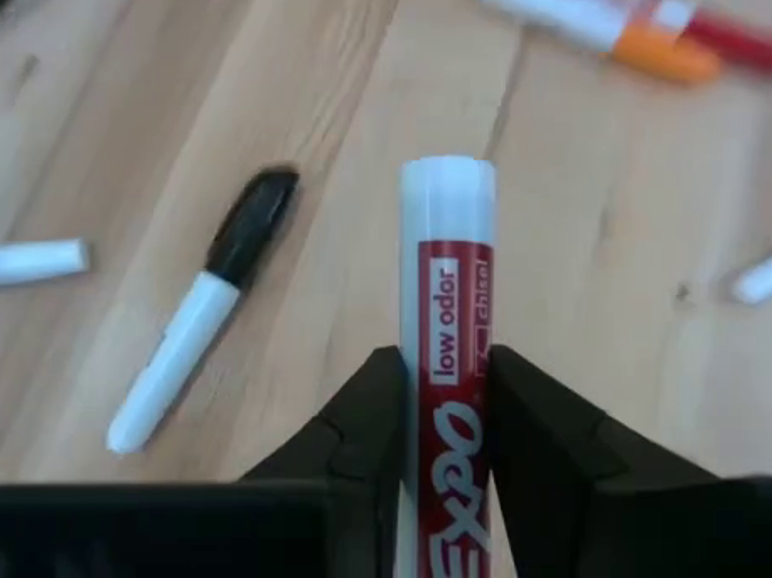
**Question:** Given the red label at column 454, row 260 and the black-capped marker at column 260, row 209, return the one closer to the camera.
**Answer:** The red label, I think.

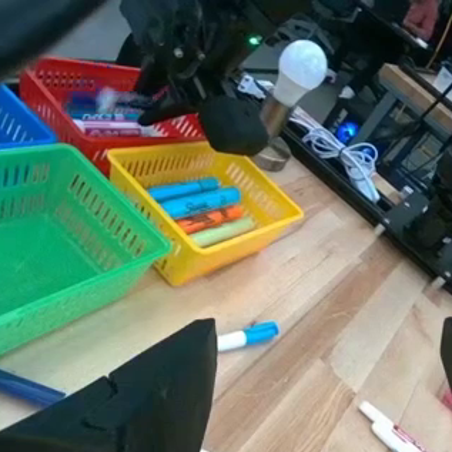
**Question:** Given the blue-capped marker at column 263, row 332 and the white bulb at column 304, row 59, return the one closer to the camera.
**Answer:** The blue-capped marker, I think.

